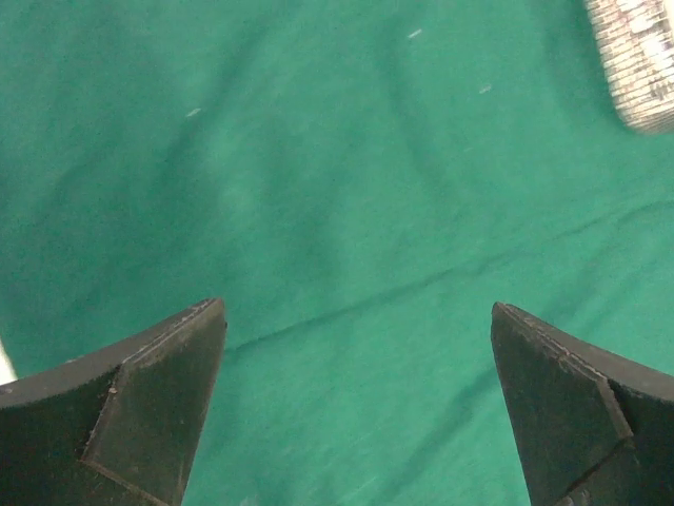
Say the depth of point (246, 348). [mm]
Point (246, 348) sits about 298 millimetres away.
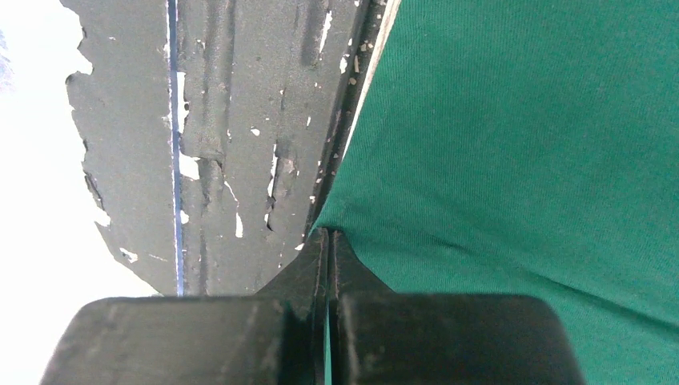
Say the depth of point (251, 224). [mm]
Point (251, 224) sits about 156 millimetres away.
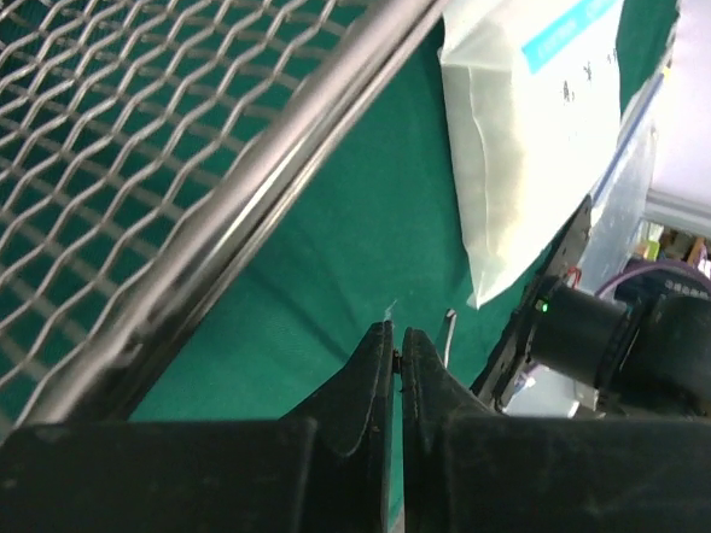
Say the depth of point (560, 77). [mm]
Point (560, 77) sits about 172 millimetres away.
